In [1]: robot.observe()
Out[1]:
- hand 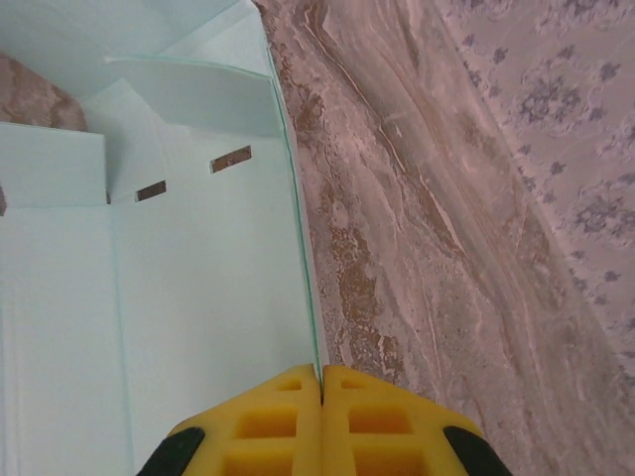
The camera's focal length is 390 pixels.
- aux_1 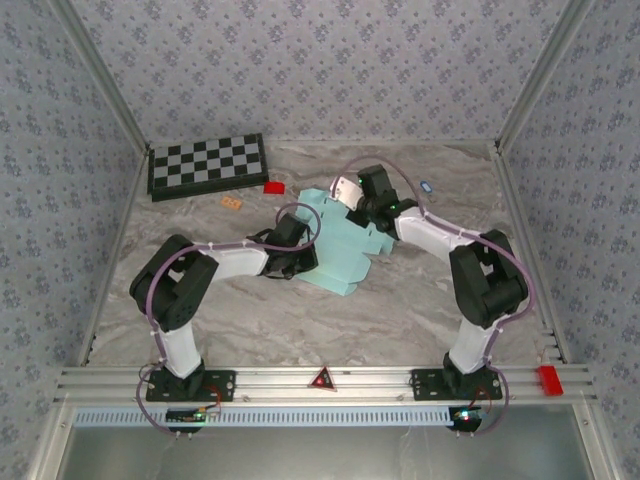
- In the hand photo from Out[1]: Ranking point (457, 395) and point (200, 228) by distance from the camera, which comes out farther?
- Point (457, 395)
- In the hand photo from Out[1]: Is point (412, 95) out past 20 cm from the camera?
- Yes
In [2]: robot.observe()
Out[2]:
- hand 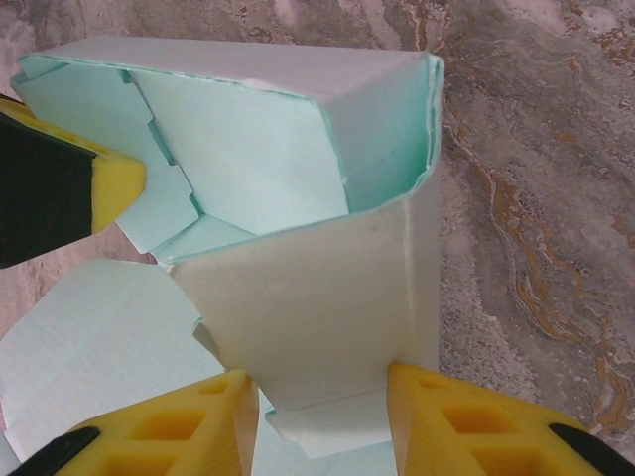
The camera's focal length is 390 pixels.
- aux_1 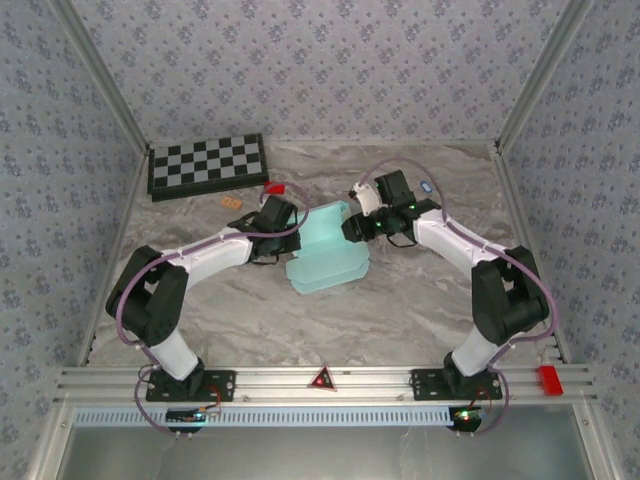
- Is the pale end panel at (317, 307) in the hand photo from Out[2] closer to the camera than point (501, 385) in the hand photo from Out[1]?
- Yes
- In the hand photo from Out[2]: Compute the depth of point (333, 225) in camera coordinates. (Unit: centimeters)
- 7.1 cm
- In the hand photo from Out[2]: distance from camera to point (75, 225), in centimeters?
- 16.2 cm
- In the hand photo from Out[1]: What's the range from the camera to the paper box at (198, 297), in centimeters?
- 14.4 cm
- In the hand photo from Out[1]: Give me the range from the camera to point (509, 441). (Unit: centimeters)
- 27.2 cm
